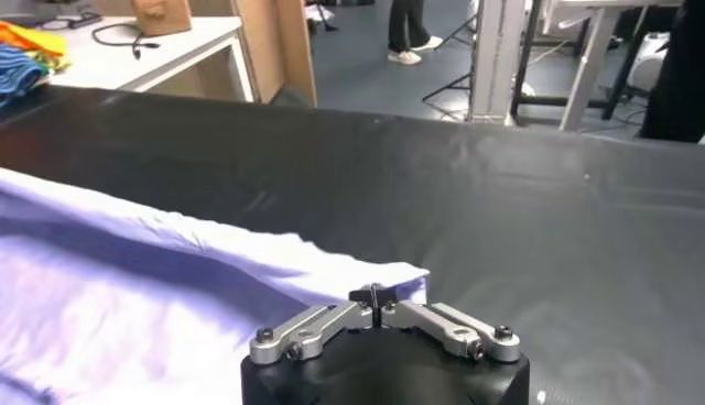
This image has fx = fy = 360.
Where along the depth axis is the point at 292,212, counting from the camera? Answer in cm.
41.9
Estimate the camera's range to the point at 63,69. Answer in cm.
91.5
Report the depth value at the point at 173,296. Answer in cm.
33.2
